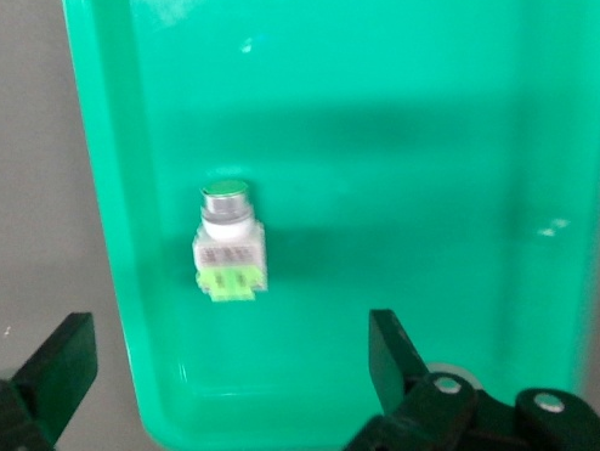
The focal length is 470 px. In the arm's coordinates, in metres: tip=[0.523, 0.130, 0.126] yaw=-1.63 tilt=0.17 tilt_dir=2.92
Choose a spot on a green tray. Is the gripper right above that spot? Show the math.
Green tray: at (388, 46)
Where the gripper would land: (249, 233)
Offset right in the image ≈ 0.078 m
Offset up in the image ≈ 0.098 m
Image right, in the arm's axes = (cos(yaw), sin(yaw)) = (cos(-1.63), sin(-1.63)) = (-0.059, -0.998)
Image up, in the arm's axes = (-sin(yaw), cos(yaw)) = (0.998, -0.059)
Move = offset right · image right + offset up · image up = 0.078 · (-0.059, -0.998) + 0.098 · (0.998, -0.059) = (0.093, -0.084) m
Goal = tip + move = (0.523, 0.130) + (0.093, -0.084) = (0.616, 0.046) m
Distance to move = √(0.093² + (-0.084)²) = 0.125 m
Lined up (within 0.02 m)? 0.125 ≥ 0.02, so no
